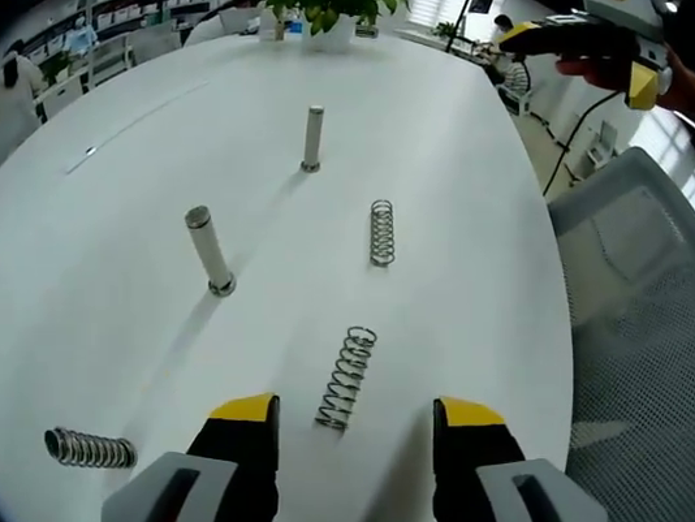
Which is closer to the camera if you compare the spot at pixel column 523, row 82 and the spot at pixel column 310, row 413?

The spot at pixel column 310, row 413

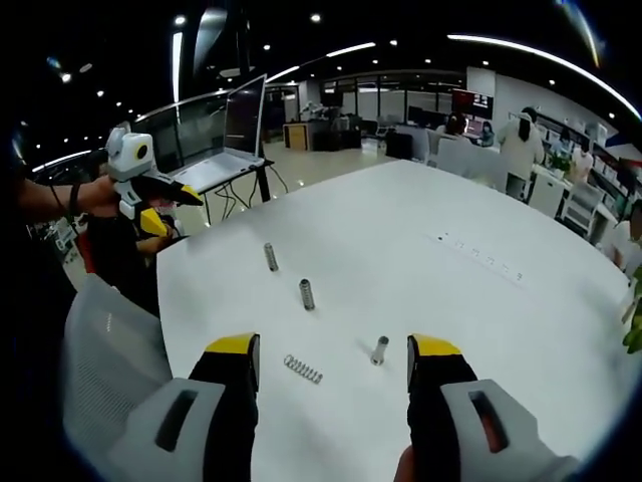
Which is closer to the camera if you compare the spot at pixel column 335, row 299 and the spot at pixel column 381, row 378?

The spot at pixel column 381, row 378

